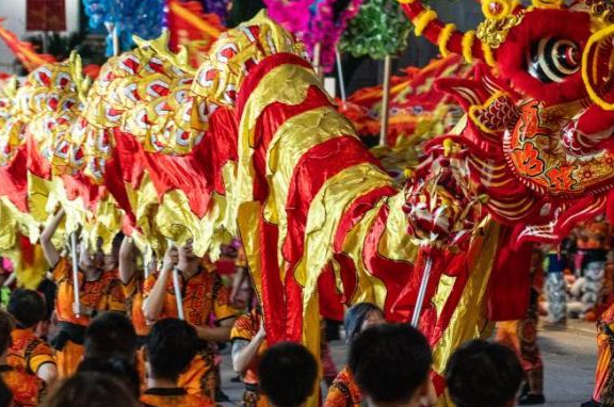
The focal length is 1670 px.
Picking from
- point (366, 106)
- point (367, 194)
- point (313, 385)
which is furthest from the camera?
point (366, 106)

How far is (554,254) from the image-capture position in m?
18.8

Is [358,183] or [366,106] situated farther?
[366,106]

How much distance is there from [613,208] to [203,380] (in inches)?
120

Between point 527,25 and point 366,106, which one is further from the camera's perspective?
point 366,106

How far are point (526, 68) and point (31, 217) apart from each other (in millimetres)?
6949

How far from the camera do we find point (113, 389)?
14.6ft

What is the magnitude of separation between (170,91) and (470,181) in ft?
11.0

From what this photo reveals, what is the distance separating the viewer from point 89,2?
13.6m

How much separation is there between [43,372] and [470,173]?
87.9 inches

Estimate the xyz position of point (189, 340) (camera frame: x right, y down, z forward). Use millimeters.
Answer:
(-439, 511, 6269)

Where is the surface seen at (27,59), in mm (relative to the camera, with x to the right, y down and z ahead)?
(-2491, -1287, 14934)

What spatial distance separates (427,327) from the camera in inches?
296

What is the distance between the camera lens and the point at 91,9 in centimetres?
1359

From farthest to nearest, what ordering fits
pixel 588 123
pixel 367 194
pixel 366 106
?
pixel 366 106 > pixel 367 194 > pixel 588 123

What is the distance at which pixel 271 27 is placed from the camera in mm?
9295

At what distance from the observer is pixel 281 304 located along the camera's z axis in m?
8.65

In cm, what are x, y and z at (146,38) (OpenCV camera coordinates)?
(-133, -136, 1384)

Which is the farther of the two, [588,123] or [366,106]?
[366,106]

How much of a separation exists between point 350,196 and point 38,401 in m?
1.77

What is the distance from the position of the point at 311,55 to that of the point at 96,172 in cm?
322

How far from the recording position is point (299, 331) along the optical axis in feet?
27.4

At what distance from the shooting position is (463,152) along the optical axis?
723cm
